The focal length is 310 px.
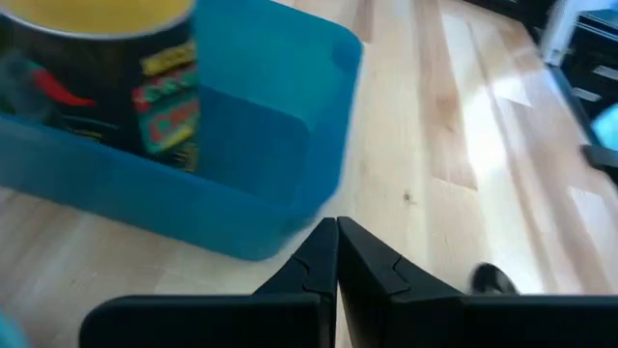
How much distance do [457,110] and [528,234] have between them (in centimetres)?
12.1

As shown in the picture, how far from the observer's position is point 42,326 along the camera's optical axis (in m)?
0.117

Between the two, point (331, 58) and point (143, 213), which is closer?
point (143, 213)

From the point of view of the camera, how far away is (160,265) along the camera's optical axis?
0.141 metres

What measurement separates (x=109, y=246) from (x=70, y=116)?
5.9 cm

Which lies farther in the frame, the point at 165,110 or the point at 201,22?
the point at 201,22

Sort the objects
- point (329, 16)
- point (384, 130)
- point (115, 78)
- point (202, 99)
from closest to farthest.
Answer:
1. point (115, 78)
2. point (202, 99)
3. point (384, 130)
4. point (329, 16)

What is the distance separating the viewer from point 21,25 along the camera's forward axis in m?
0.093

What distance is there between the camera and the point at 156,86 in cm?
11.9

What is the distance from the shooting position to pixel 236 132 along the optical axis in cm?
19.7

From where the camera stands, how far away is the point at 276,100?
0.698ft

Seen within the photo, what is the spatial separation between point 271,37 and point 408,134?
124mm

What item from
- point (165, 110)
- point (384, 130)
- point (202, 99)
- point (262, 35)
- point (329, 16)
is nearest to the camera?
point (165, 110)

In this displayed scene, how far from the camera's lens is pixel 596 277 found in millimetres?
202

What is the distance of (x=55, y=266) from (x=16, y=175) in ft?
0.137

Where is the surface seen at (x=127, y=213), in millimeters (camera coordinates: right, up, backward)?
(-81, -16, -137)

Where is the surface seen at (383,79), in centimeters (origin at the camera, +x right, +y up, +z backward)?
(6.5, 8.7, -27.8)

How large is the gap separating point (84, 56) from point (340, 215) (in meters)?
0.136

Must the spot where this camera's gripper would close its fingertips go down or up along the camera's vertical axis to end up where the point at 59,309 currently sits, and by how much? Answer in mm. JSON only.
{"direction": "down", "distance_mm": 33}

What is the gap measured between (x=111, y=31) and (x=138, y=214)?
2.90 inches

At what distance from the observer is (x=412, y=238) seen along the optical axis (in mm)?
185

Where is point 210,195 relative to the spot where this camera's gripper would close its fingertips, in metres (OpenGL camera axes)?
(-0.046, 0.012, -0.001)

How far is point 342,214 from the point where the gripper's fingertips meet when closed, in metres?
0.074

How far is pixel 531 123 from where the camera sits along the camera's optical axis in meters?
0.300

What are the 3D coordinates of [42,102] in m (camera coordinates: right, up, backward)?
(-0.100, 0.028, -0.115)

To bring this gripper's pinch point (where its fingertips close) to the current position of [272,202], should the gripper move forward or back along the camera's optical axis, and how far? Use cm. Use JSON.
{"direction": "forward", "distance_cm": 6.4}

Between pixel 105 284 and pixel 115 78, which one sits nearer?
pixel 115 78
